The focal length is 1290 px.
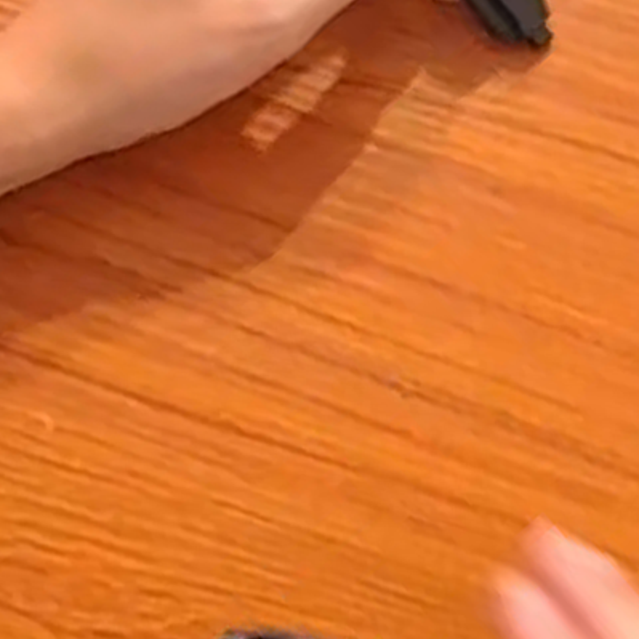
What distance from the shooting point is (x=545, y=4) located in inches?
13.59

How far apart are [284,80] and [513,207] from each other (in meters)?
0.07

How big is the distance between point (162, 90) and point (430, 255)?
85mm

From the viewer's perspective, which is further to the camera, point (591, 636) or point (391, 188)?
point (391, 188)

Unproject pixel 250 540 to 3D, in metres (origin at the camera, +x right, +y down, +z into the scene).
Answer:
(-0.017, 0.056, 0.333)

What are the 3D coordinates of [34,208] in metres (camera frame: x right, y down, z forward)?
(-0.075, -0.029, 0.346)

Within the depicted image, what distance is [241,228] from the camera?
1.139 ft

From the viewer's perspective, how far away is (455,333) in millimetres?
339

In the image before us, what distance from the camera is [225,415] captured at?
1.111ft

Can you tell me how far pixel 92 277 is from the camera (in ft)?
1.13

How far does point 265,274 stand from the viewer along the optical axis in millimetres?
345

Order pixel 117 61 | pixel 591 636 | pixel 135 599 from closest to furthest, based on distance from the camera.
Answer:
pixel 591 636
pixel 117 61
pixel 135 599

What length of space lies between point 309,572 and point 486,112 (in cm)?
13.1

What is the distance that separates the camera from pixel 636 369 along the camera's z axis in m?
0.34

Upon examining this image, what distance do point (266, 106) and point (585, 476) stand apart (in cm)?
13.0

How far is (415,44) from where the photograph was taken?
0.35m

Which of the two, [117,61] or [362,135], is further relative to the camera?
[362,135]

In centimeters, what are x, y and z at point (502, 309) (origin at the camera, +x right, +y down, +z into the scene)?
(4.8, -0.3, 33.9)

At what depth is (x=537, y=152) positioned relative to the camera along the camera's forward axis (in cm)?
34.7

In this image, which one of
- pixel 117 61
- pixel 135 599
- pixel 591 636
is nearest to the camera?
pixel 591 636

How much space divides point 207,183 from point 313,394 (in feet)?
0.21
